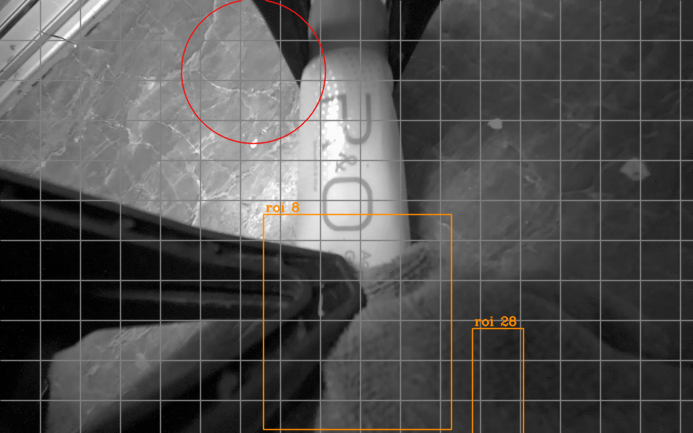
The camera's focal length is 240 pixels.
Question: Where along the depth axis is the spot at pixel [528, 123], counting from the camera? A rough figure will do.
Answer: about 86 mm

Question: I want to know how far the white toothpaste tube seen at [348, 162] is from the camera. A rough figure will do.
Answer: about 66 mm

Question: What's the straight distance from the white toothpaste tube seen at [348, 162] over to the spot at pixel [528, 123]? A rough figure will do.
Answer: about 69 mm

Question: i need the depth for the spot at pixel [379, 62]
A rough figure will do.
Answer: about 69 mm

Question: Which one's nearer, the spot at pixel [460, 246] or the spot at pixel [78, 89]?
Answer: the spot at pixel [460, 246]

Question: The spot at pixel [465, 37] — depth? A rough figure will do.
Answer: about 94 mm

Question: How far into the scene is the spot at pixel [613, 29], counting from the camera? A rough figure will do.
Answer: about 84 mm

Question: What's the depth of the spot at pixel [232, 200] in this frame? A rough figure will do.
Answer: about 105 mm

